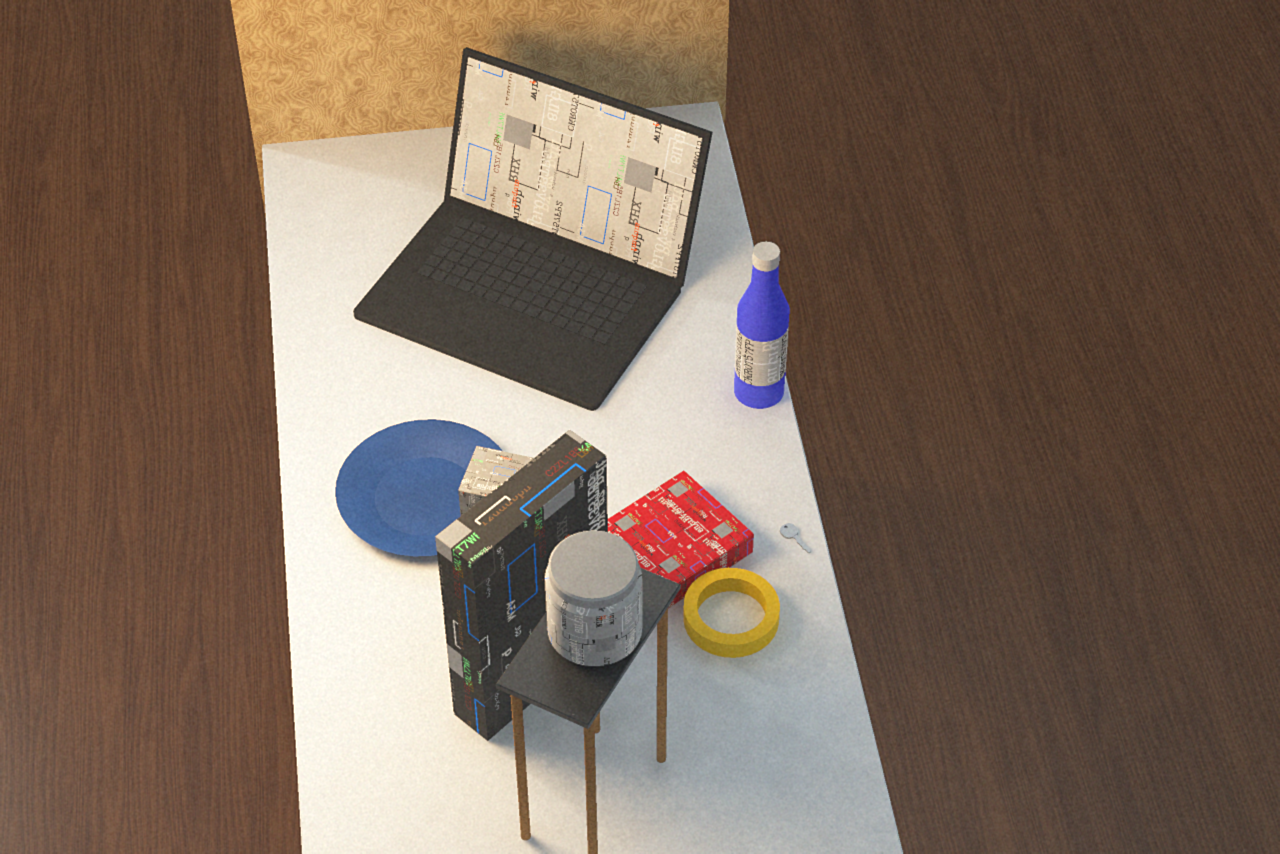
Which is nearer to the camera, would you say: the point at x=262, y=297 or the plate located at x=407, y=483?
plate located at x=407, y=483

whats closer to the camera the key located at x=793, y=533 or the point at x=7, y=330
key located at x=793, y=533

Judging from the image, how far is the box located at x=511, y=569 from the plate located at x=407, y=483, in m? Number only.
0.42

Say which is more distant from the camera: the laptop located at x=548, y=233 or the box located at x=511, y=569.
laptop

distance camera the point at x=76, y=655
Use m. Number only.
3.57

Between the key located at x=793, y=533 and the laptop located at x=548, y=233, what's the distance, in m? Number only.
0.55

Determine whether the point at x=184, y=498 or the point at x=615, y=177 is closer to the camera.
point at x=615, y=177

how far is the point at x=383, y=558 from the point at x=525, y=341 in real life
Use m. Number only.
0.36

